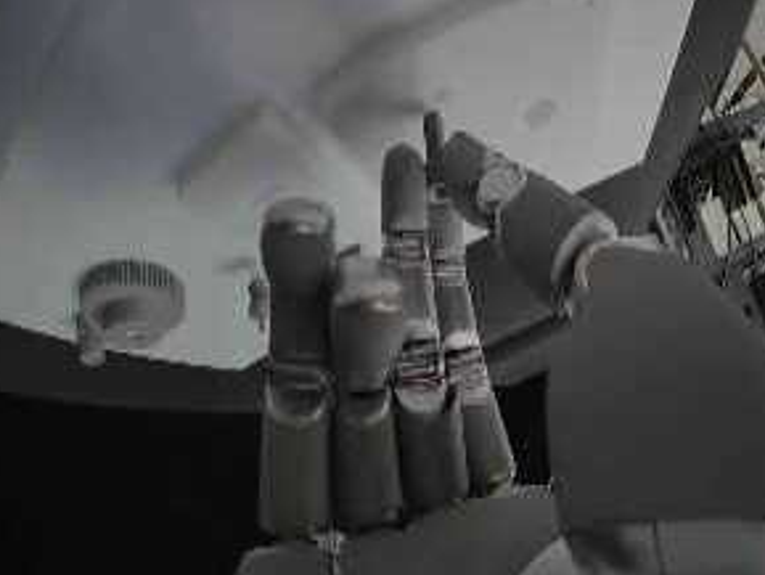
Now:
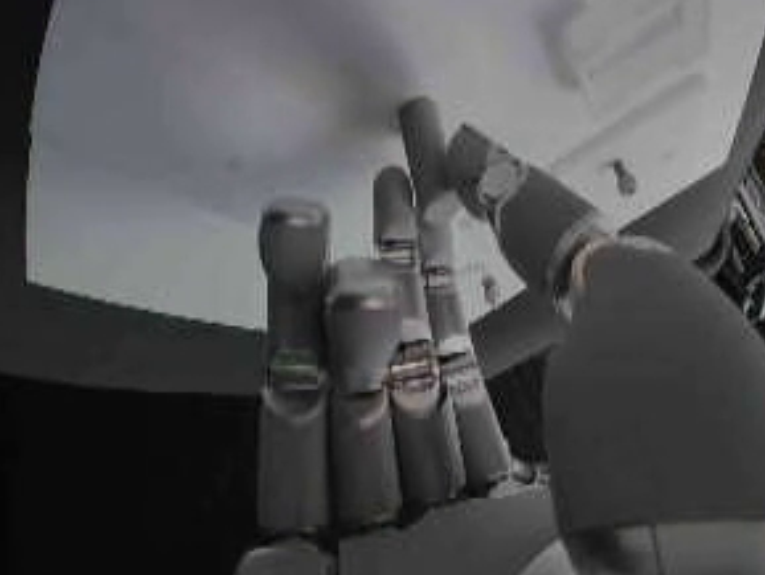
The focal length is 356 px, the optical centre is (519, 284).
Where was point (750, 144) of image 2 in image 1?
[679, 143]
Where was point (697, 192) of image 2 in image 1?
[602, 200]
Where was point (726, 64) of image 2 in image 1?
out of view
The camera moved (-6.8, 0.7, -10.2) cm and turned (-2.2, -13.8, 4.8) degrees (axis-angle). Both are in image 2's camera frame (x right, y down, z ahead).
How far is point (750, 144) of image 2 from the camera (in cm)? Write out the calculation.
Match in image 1: (679, 143)
Lens distortion: too large to triangulate
Depth by eye ≈ 31.1 cm
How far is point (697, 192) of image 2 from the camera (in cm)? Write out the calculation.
Match in image 1: (602, 200)
Lens distortion: too large to triangulate
Depth by eye ≈ 36.5 cm
